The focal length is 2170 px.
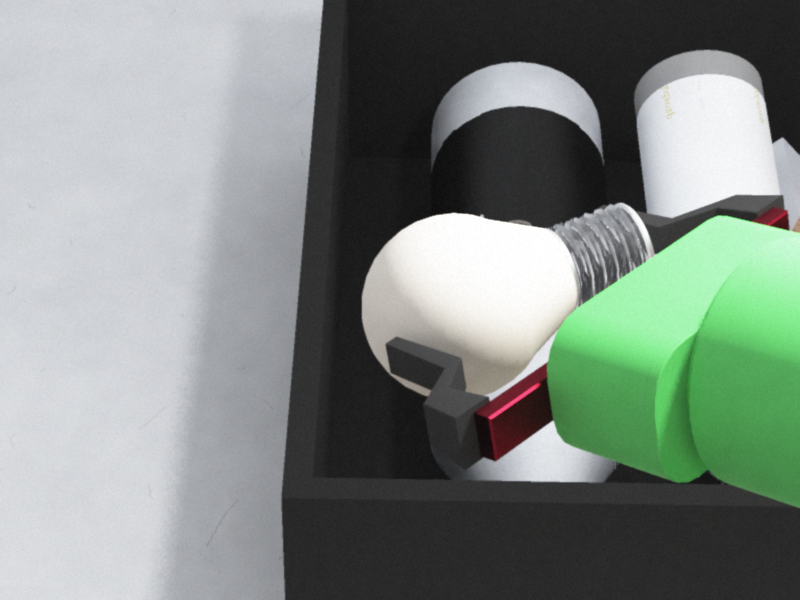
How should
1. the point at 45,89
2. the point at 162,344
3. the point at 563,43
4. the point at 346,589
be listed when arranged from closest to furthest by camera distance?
the point at 346,589
the point at 162,344
the point at 563,43
the point at 45,89

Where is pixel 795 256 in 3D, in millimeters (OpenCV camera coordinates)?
(96, -11, 528)

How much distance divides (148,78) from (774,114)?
36.2 cm

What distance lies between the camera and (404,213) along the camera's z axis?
1.160 m

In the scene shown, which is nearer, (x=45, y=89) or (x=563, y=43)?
(x=563, y=43)

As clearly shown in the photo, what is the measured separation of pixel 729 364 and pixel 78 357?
0.601 m

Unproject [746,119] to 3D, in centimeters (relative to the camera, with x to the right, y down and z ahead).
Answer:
(15.7, -8.2, 98.2)

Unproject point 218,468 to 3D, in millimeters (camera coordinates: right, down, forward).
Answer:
(-84, 78, 1011)

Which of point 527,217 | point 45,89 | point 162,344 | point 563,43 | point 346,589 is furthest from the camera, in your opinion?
point 45,89

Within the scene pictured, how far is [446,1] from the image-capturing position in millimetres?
1136

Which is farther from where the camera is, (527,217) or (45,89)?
(45,89)

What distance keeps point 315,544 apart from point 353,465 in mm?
169

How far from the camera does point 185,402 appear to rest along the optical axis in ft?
3.432

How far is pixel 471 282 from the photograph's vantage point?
57.9 centimetres

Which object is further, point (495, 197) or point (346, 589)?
point (495, 197)

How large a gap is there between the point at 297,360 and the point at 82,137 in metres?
0.376

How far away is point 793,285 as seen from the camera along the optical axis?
0.519m

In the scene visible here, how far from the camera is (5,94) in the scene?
125.1 cm

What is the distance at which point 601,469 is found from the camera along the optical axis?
934 mm

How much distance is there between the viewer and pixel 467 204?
3.376 ft

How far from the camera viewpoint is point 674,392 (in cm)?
52.8

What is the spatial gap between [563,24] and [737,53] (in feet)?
0.311

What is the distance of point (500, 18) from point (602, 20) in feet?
0.176
